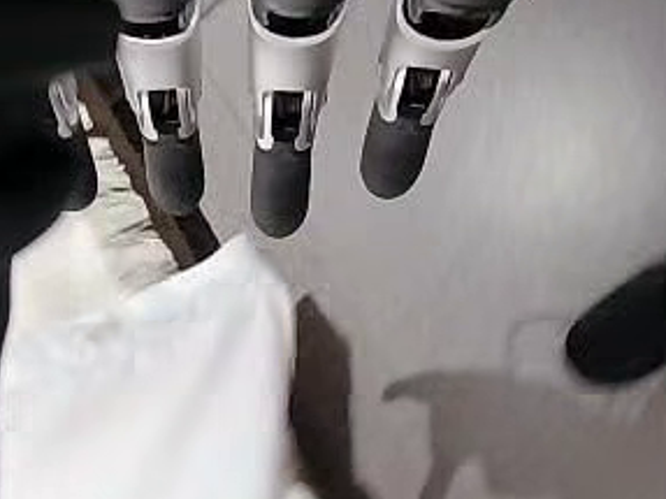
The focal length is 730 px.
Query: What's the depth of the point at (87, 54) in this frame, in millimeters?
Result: 62 mm
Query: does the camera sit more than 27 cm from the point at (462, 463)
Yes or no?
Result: Yes
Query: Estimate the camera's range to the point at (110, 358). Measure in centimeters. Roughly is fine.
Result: 49 cm
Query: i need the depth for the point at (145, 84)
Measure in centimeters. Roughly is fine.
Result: 18 cm
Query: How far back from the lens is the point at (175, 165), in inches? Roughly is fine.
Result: 8 in
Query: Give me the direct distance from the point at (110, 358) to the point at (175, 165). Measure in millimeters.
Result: 325 mm
